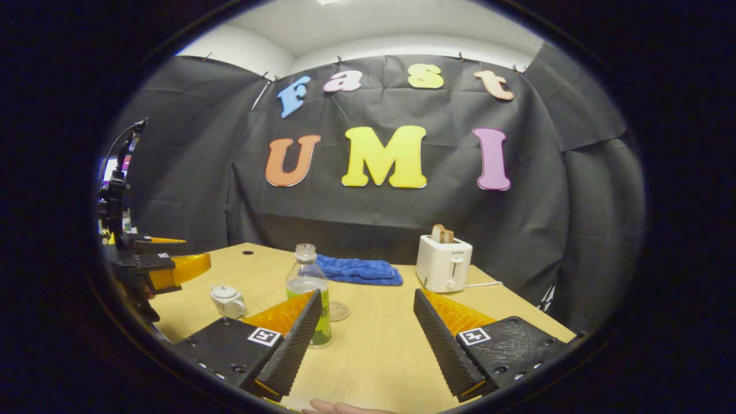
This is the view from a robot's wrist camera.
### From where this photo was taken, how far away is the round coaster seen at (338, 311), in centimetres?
About 35.7cm.

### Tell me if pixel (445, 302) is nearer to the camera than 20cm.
Yes.

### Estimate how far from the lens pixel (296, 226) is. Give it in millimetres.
About 812mm.

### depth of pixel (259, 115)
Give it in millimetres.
About 993mm.

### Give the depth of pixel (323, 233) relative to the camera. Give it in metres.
About 0.773m.

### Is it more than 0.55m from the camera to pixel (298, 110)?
Yes.

